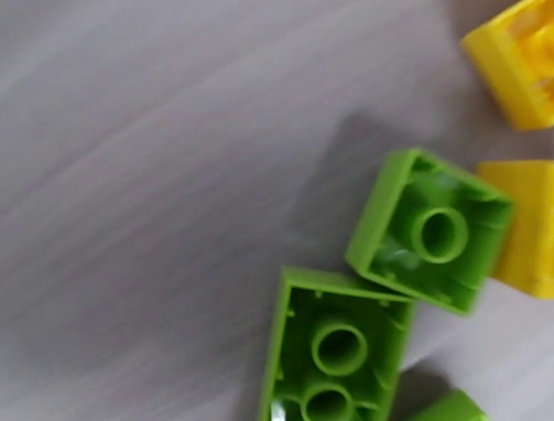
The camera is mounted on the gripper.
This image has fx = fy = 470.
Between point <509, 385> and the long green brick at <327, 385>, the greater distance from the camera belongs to point <509, 385>.
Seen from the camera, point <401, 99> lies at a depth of 4.9 in.
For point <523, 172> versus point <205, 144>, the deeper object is point <205, 144>.
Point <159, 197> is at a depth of 4.7 in.
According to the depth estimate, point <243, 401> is 4.9 in from the camera.
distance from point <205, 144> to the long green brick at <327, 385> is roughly 2.7 in
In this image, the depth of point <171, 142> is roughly 4.7 in.
